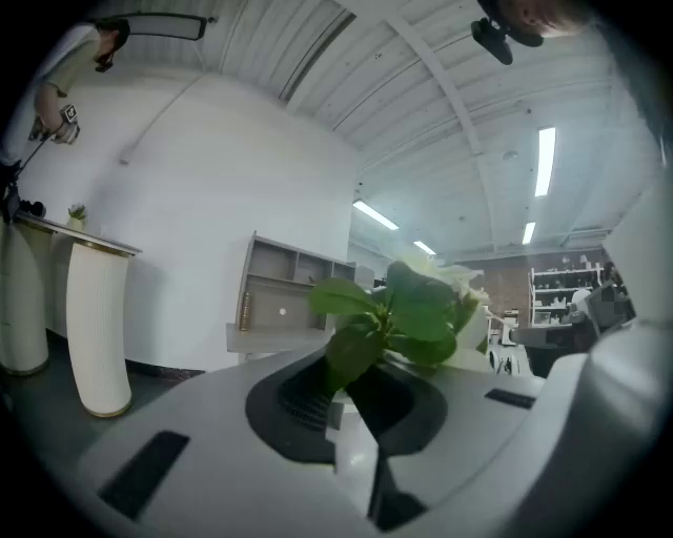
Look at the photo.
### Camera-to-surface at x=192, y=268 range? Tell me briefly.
Its depth is about 0.76 meters.

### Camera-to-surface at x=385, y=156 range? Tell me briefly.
Its depth is about 1.88 meters.

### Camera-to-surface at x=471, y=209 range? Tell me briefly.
Its depth is about 2.61 meters.

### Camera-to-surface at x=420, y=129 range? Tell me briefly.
Its depth is about 1.39 meters.

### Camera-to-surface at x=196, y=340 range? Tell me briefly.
Its depth is about 0.73 meters.

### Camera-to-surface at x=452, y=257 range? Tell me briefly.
Its depth is about 4.53 meters.

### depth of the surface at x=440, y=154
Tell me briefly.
1.66 meters, roughly.

